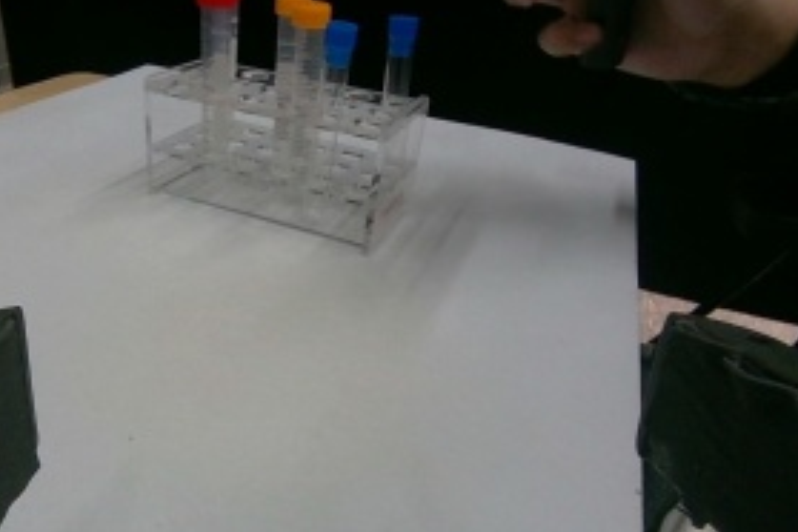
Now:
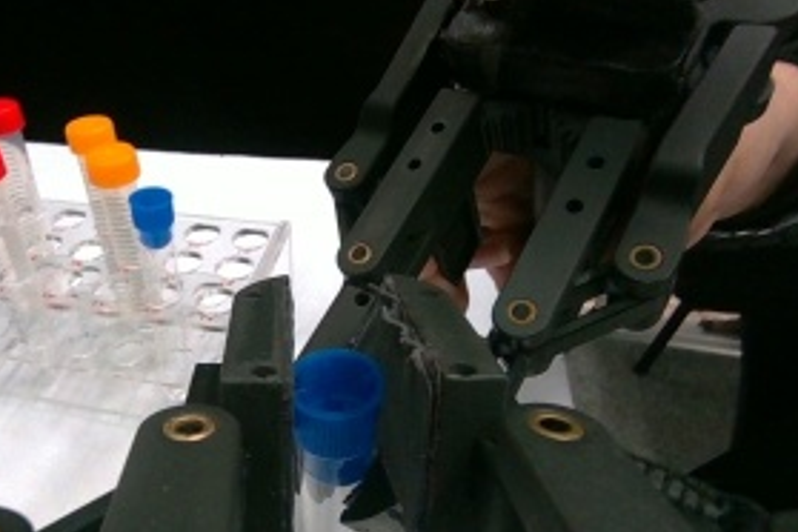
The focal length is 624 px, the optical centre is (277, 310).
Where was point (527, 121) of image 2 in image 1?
out of view
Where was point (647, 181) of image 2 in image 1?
moved
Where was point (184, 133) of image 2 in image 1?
hidden
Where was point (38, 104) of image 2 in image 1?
hidden
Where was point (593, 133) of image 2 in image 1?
out of view
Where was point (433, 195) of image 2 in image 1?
out of view
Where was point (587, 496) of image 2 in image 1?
on the gripper
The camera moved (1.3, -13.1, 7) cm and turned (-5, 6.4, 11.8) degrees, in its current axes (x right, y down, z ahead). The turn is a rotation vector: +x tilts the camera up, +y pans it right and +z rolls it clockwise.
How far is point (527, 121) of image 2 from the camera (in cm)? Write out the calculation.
In image 1: out of view, so can't triangulate
Depth by eye ≈ 13.7 cm
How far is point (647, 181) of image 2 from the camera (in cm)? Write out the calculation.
In image 1: it moved, so can't triangulate
Depth by eye ≈ 11.1 cm
